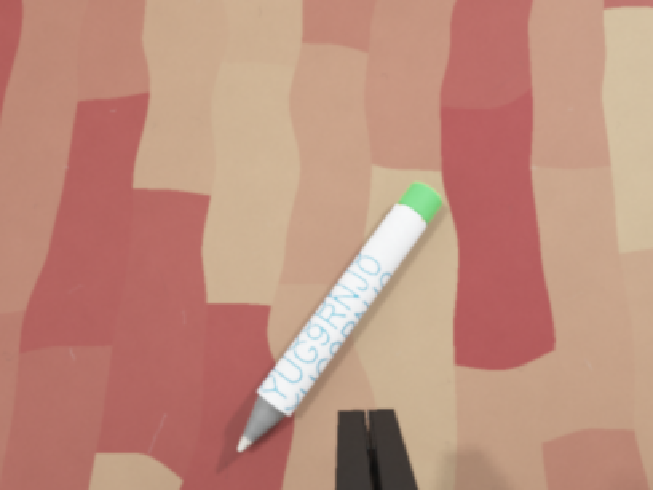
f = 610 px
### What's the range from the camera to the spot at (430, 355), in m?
0.268m or so.

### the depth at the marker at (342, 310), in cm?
The marker at (342, 310) sits about 25.9cm away.

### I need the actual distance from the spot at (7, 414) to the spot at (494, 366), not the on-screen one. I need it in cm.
Somewhere around 21.5cm.

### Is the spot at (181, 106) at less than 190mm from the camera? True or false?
False

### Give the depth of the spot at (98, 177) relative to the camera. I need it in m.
I'd say 0.304m.

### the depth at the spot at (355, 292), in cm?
Roughly 26.1cm.

